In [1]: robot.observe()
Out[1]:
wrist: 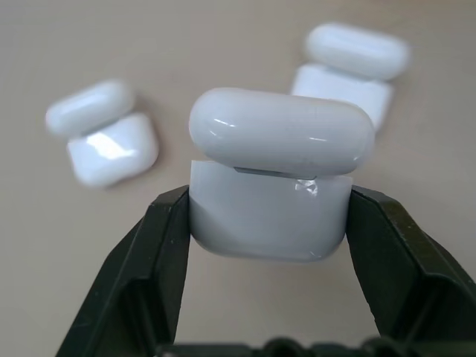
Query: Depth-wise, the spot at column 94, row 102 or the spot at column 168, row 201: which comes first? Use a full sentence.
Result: Between the spot at column 94, row 102 and the spot at column 168, row 201, the one that comes first in depth is the spot at column 168, row 201.
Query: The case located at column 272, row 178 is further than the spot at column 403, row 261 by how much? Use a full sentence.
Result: Along the optical axis, the case located at column 272, row 178 is offset behind the spot at column 403, row 261 by 20 millimeters.
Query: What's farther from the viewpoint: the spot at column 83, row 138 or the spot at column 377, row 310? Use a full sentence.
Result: Between the spot at column 83, row 138 and the spot at column 377, row 310, the one lying at greater depth is the spot at column 83, row 138.
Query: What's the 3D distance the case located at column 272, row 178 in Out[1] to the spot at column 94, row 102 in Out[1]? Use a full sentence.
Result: The vector from the case located at column 272, row 178 in Out[1] to the spot at column 94, row 102 in Out[1] has a length of 112 millimeters.
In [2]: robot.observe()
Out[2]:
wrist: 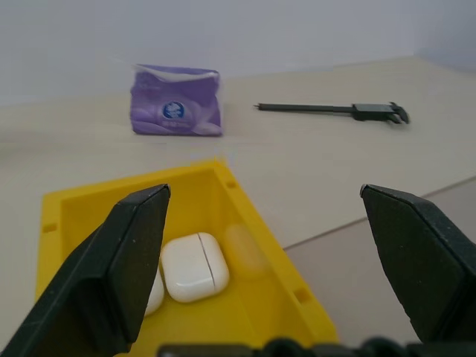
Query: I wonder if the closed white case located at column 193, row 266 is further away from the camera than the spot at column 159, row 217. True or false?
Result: true
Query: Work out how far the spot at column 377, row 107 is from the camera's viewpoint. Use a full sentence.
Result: The spot at column 377, row 107 is at a depth of 437 millimeters.
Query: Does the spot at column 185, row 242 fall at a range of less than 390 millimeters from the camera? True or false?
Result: true
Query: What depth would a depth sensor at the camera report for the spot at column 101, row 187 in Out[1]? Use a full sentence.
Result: Looking through the camera, the spot at column 101, row 187 in Out[1] is about 166 millimeters away.
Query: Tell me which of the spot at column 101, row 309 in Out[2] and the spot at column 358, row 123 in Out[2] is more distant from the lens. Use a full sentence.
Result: Between the spot at column 101, row 309 in Out[2] and the spot at column 358, row 123 in Out[2], the more distant from the lens is the spot at column 358, row 123 in Out[2].
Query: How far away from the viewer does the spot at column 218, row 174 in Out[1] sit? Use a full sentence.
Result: The estimated depth of the spot at column 218, row 174 in Out[1] from the camera is 87 millimeters.
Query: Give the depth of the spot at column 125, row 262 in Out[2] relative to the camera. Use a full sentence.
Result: The estimated depth of the spot at column 125, row 262 in Out[2] from the camera is 65 millimeters.
